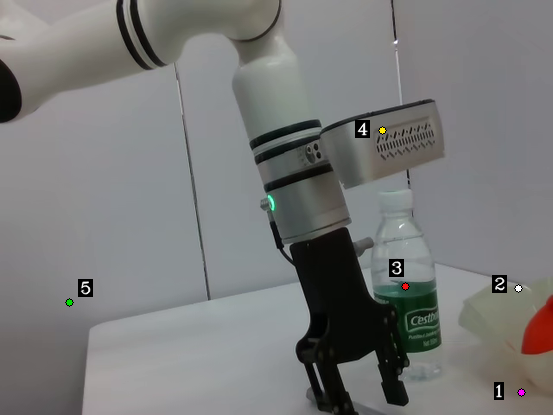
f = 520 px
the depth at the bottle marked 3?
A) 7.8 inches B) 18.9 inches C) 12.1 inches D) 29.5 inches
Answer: B
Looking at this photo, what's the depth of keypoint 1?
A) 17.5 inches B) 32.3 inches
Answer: A
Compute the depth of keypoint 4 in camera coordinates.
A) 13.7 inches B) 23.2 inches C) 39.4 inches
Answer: A
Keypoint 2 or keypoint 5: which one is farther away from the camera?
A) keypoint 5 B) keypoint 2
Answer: A
